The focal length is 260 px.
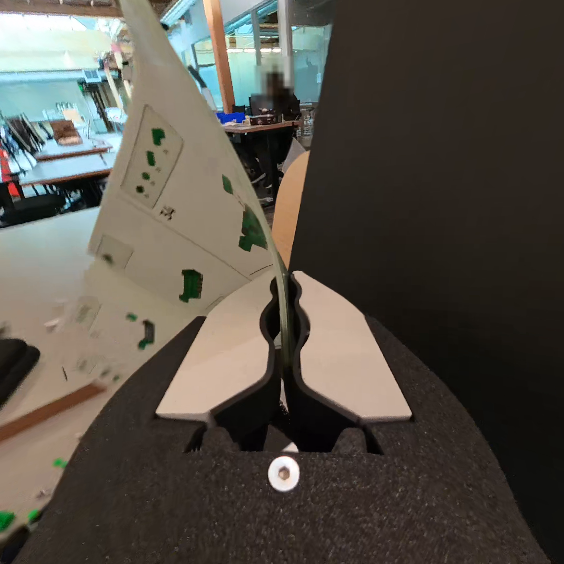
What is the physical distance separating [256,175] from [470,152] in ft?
12.701

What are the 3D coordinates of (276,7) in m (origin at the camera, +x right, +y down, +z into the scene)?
(-0.088, -4.797, 4.805)

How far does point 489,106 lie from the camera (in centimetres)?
11.0

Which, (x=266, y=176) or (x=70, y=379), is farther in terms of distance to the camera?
(x=266, y=176)

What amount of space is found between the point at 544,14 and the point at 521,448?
16.9cm

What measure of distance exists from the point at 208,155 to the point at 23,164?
4.011 m

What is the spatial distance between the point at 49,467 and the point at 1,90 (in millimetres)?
6746

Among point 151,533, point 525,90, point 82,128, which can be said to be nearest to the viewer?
point 151,533

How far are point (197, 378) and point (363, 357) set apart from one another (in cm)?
4.9

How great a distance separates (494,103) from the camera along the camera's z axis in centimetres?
10.9

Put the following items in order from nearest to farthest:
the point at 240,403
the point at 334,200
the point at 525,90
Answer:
the point at 240,403 → the point at 525,90 → the point at 334,200

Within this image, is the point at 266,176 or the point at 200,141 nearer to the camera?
the point at 200,141

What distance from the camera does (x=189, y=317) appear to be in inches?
6.63

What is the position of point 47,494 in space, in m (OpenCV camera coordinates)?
(-0.320, 0.291, 0.350)

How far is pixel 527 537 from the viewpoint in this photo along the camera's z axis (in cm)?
4.2

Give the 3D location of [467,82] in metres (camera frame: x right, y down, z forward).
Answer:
(0.081, -0.086, 0.116)

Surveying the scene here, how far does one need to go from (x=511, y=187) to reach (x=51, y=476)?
592mm

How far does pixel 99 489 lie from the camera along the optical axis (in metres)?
0.049

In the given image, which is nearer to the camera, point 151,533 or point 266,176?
point 151,533

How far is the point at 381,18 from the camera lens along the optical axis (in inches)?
5.69

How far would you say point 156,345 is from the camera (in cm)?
18.0

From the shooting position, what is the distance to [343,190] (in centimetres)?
17.7

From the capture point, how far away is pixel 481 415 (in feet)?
0.398
